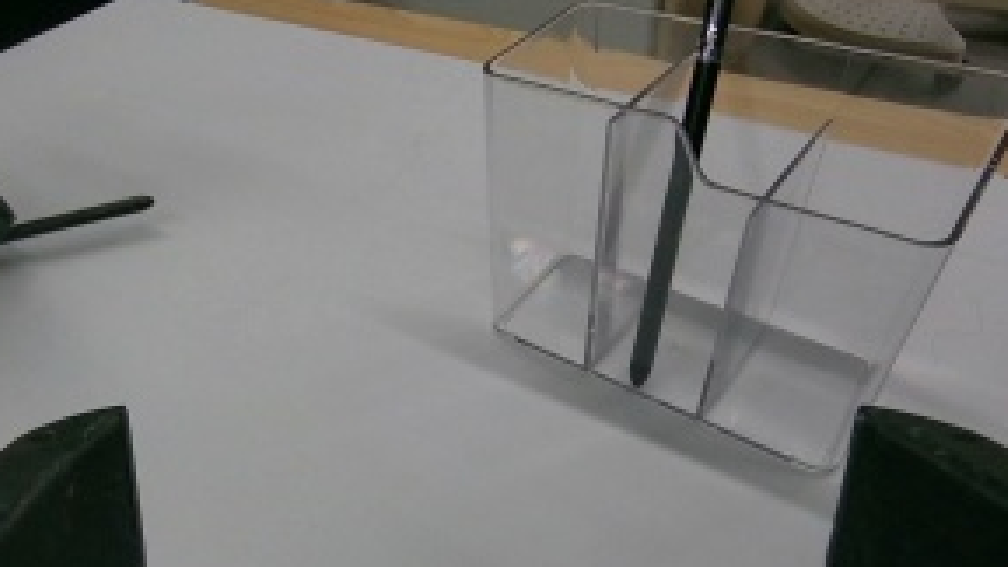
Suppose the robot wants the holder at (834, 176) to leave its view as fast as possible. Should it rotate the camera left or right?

left

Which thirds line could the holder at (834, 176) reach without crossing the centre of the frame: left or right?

right

